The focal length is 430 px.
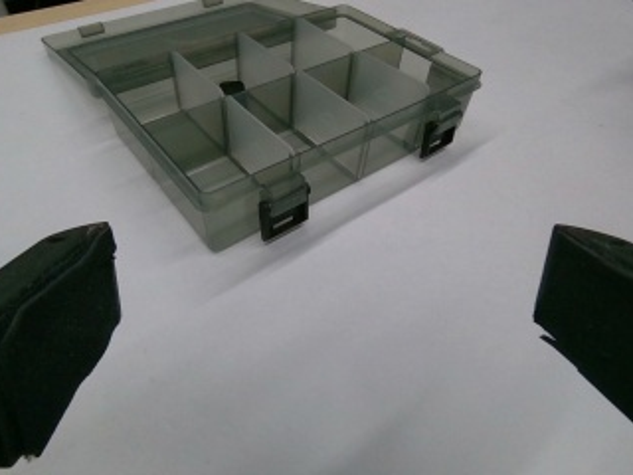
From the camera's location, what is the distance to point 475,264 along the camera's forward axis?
0.716 feet

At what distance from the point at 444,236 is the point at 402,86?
9.5cm

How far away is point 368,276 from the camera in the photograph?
20.8cm

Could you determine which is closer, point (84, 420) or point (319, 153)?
point (84, 420)

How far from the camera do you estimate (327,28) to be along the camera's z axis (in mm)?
332

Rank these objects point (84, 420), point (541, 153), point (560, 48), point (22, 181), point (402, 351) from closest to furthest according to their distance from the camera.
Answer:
point (84, 420)
point (402, 351)
point (22, 181)
point (541, 153)
point (560, 48)

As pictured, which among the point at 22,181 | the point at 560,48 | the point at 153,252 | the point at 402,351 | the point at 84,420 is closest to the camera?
the point at 84,420

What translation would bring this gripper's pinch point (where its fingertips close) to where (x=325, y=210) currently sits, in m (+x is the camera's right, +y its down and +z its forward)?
(0.000, -0.017, 0.123)

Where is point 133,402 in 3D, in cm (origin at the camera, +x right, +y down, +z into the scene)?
(-6.9, 6.2, 15.8)

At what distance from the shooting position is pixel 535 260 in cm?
22.2

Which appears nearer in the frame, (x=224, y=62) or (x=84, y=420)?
(x=84, y=420)

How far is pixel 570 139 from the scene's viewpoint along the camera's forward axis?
299mm

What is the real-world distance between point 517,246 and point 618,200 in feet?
0.273

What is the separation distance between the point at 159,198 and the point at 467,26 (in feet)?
1.141

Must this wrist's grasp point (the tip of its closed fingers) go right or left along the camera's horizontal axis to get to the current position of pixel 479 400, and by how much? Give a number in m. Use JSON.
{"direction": "right", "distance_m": 0.059}

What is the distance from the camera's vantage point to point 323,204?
23.8 cm

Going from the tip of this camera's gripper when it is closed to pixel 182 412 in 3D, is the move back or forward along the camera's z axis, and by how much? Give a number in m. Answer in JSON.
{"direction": "forward", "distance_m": 0.046}

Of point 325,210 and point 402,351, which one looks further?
point 325,210

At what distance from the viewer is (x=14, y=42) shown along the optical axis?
341 mm

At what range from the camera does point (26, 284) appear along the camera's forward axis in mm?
63

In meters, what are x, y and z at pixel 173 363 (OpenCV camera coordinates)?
(-0.058, 0.051, 0.170)

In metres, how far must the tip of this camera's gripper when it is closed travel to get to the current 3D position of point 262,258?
0.103

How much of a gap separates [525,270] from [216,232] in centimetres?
15.3

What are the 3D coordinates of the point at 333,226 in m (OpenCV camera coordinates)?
(0.009, -0.006, 0.228)

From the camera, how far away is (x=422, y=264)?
8.49 inches

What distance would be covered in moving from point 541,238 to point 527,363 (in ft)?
0.257

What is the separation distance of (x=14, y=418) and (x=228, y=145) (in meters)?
0.210
